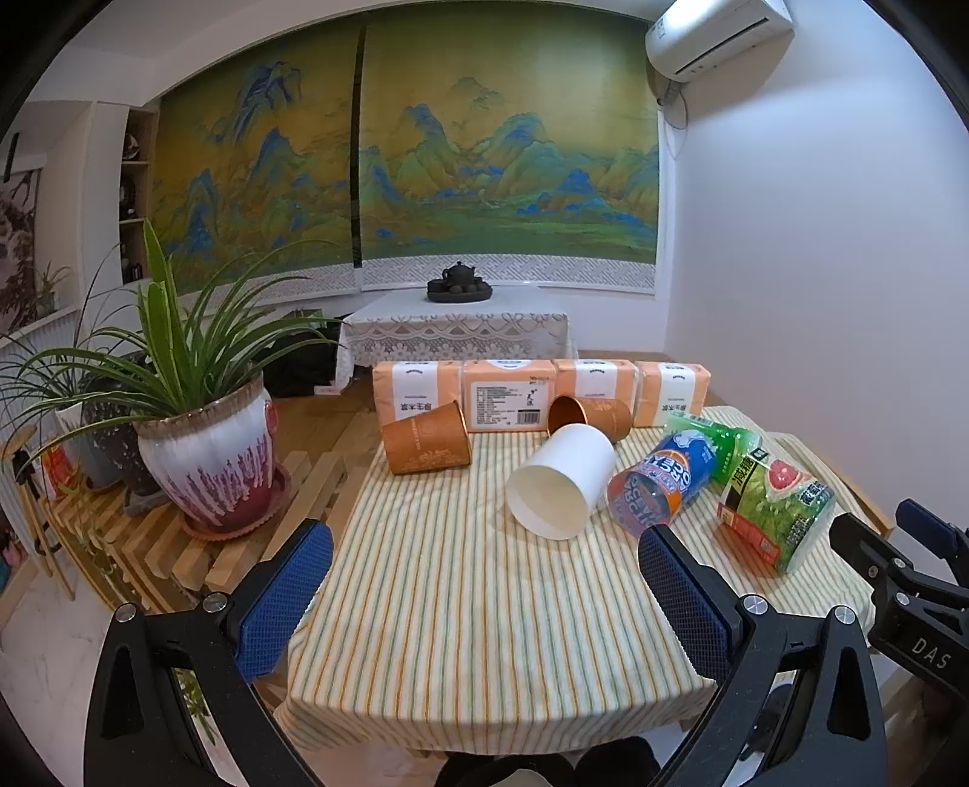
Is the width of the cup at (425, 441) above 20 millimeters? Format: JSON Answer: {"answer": true}
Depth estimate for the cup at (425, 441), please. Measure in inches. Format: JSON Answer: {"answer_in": 14.6}
